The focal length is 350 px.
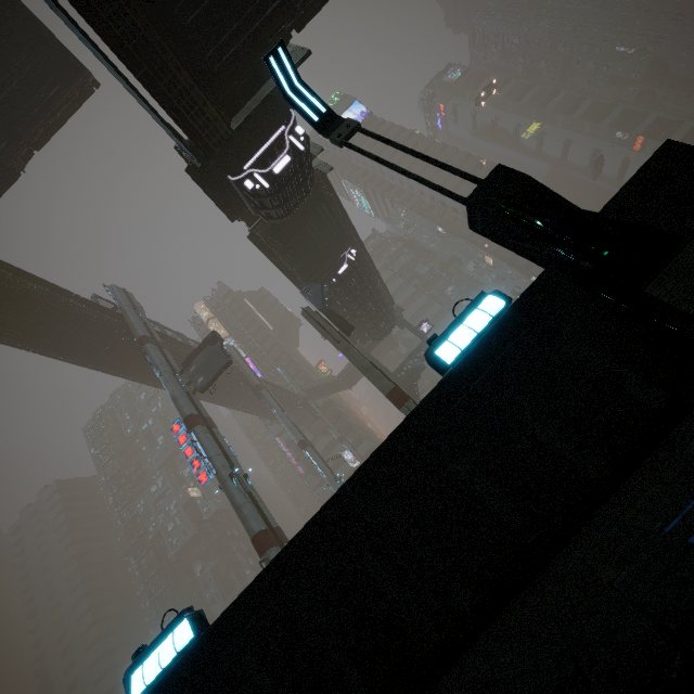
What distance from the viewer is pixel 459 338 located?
176 inches

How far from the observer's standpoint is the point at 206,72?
35.6ft

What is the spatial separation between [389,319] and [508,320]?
28108mm

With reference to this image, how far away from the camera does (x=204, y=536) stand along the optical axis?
66438 millimetres

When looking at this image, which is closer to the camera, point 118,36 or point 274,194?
point 118,36

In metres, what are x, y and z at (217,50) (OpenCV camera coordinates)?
(-3.99, -9.13, 10.69)

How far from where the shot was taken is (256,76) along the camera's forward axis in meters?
11.8

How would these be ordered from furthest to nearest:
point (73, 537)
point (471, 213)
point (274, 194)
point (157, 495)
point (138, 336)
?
point (73, 537)
point (157, 495)
point (138, 336)
point (274, 194)
point (471, 213)

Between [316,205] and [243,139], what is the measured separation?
24.0 ft

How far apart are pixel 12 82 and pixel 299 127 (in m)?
16.8

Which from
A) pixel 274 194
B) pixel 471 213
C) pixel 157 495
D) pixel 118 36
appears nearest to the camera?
pixel 471 213

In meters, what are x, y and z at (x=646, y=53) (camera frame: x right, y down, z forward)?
(59.30, -58.01, 68.62)

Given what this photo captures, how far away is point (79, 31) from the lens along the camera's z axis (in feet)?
27.3

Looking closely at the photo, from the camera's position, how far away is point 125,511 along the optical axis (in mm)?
75312

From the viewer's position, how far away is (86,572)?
74.9 m

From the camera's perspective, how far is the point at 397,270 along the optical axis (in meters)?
66.6

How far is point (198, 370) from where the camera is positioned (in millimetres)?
25703

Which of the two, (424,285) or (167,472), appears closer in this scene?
(424,285)

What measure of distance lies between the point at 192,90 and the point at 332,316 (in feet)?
44.8

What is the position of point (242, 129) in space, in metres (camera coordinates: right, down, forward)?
(-3.92, -8.15, 13.00)

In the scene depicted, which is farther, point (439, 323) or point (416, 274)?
point (416, 274)

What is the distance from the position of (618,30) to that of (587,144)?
23966 mm

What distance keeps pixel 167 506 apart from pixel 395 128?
92.1 m
